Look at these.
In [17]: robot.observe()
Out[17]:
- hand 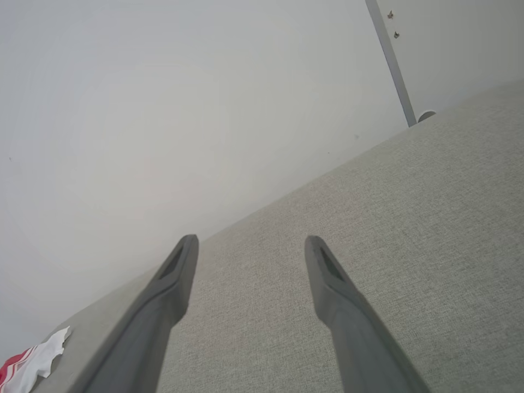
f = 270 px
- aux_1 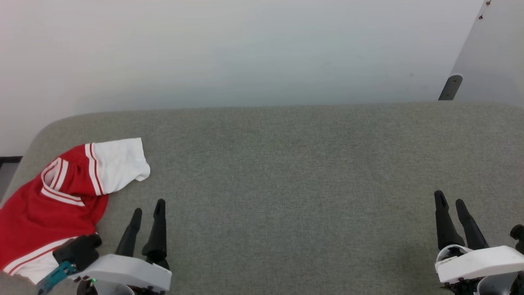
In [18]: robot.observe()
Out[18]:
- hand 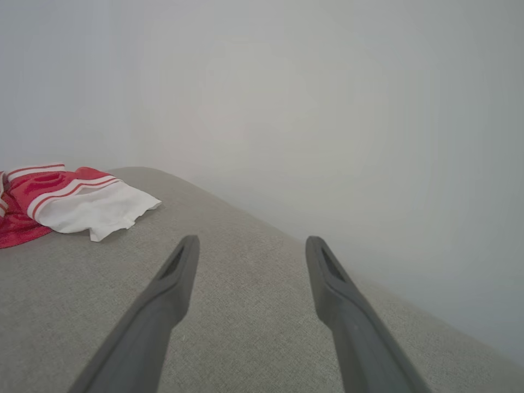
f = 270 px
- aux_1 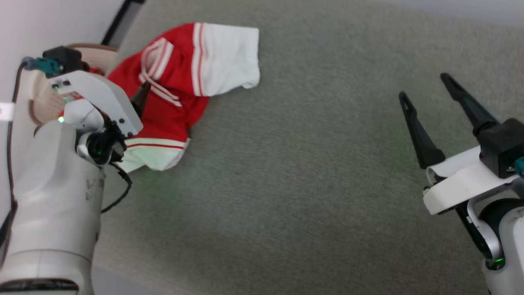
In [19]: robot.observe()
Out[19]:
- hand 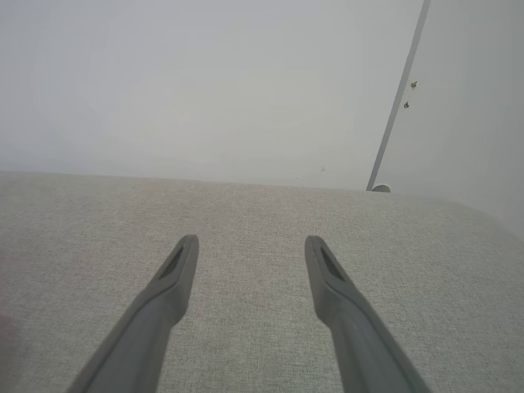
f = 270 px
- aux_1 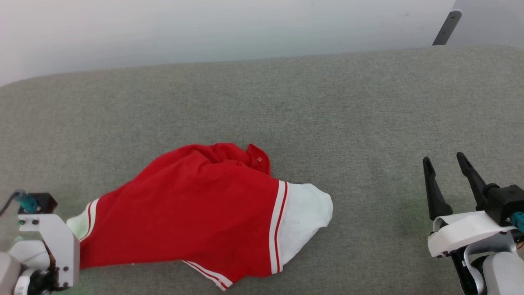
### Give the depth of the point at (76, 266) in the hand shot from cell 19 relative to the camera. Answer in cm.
Depth: 22.7 cm.

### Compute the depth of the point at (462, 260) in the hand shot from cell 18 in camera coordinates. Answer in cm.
It's about 37.5 cm away.

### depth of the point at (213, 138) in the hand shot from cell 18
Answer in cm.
The point at (213, 138) in the hand shot from cell 18 sits about 61.4 cm away.

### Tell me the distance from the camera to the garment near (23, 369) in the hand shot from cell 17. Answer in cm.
Depth: 42.6 cm.

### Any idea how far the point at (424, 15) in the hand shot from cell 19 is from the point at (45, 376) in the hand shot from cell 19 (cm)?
About 64.4 cm apart.

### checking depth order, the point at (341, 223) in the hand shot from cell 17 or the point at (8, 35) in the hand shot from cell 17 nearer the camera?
It's the point at (341, 223) in the hand shot from cell 17.

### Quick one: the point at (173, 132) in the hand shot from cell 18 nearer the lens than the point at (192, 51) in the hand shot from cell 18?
nope

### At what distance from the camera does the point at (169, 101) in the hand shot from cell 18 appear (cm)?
67.6 cm, roughly.

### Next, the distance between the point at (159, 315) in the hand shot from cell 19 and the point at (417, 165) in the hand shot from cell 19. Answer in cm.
Roughly 67.6 cm in a straight line.

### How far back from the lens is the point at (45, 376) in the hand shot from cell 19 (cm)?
Roughly 15.8 cm.

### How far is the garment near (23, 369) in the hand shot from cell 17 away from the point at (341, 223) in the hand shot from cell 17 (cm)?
~58.1 cm

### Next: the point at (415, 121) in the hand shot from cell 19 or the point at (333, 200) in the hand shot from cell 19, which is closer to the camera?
The point at (333, 200) in the hand shot from cell 19 is closer.

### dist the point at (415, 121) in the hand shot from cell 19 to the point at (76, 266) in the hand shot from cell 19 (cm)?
I'd say 63.2 cm.

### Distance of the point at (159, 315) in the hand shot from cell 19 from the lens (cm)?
7.4 cm from the camera.

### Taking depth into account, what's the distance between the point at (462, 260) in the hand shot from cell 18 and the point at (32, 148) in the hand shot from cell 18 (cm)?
Around 102.8 cm.

